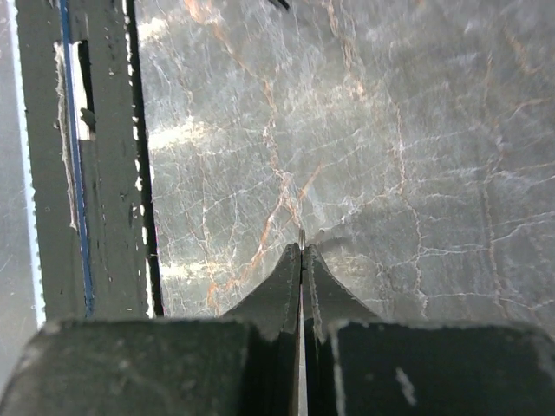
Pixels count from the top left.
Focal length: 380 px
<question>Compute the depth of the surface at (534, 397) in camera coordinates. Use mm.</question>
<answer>28 mm.</answer>
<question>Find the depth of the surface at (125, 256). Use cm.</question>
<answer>25.9 cm.</answer>
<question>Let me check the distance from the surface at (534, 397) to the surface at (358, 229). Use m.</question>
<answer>0.151 m.</answer>
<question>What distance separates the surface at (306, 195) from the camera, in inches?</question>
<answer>7.5 in.</answer>
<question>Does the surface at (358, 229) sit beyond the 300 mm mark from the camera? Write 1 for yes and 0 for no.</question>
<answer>0</answer>
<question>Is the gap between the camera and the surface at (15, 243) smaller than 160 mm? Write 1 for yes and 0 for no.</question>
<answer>0</answer>
